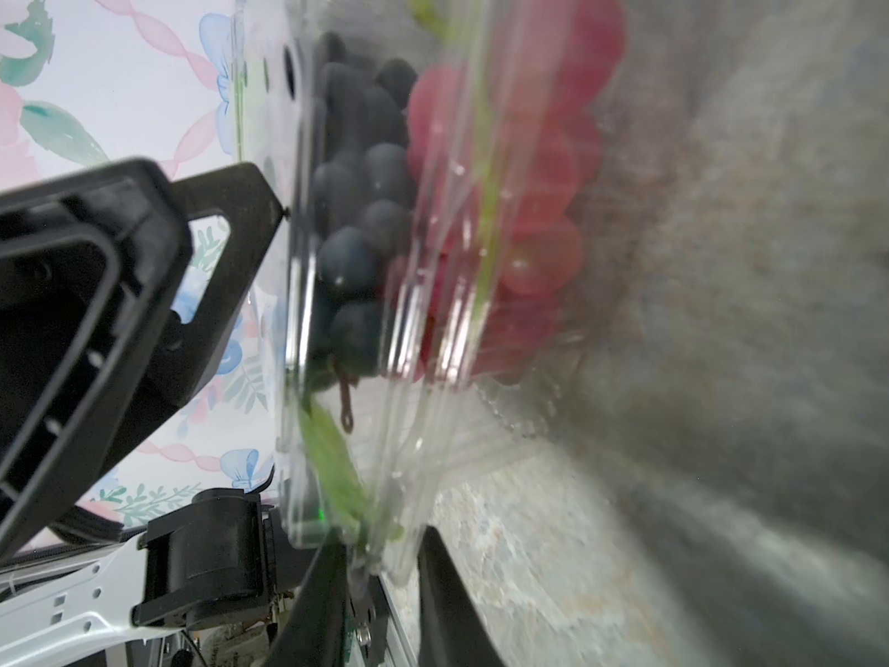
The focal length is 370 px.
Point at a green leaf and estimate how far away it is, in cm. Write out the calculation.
Pixel: (58, 133)
Edge pixels: (53, 152), (75, 118)
Apparent size = sqrt((75 - 53)**2 + (152 - 118)**2) = 40 px
Actual size ~ 4.9 cm
Distance from the camera = focal length * actual size / apparent size = 370 * 4.9 / 40 = 45.3 cm
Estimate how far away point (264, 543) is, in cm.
31.4
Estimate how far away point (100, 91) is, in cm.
47.4
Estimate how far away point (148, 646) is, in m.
0.252
